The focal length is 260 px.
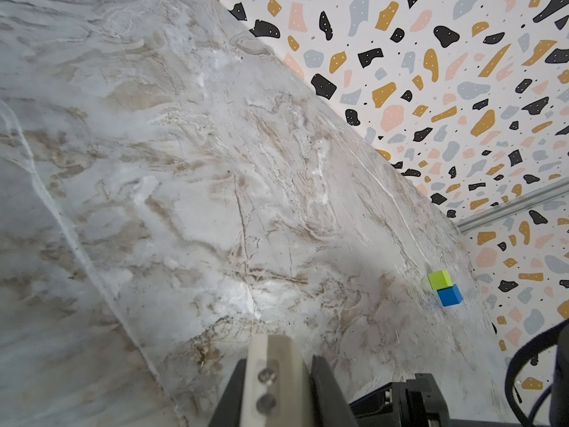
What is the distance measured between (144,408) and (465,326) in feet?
2.048

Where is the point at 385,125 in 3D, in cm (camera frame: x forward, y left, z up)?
(62.5, -23.6, 19.0)

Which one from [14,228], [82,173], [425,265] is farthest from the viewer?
[425,265]

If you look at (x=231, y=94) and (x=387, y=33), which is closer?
(x=231, y=94)

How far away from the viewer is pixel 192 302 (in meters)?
0.203

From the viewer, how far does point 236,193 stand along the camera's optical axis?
280mm

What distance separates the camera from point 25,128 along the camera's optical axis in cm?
17.8

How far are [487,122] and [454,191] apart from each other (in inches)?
8.62

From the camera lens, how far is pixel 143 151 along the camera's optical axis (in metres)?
0.229

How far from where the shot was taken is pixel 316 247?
13.05 inches

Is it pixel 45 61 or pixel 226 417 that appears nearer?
pixel 226 417

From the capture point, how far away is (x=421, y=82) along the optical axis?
0.548m

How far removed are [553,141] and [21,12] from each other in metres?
0.941

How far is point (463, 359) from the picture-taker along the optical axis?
1.581 feet

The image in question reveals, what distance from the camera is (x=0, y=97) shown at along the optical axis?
0.578 feet

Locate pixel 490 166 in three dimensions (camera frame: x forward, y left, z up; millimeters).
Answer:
(703, -539, 113)

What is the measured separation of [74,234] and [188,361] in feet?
0.369

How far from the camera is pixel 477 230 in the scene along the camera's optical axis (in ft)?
2.796

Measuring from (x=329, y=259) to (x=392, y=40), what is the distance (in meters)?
0.406

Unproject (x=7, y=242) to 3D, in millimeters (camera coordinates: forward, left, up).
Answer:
(149, 161, -16)

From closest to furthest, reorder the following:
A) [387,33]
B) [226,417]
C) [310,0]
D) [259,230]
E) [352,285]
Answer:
[226,417], [259,230], [352,285], [310,0], [387,33]

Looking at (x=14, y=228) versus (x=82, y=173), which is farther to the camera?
(x=82, y=173)

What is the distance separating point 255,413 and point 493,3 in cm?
63.3
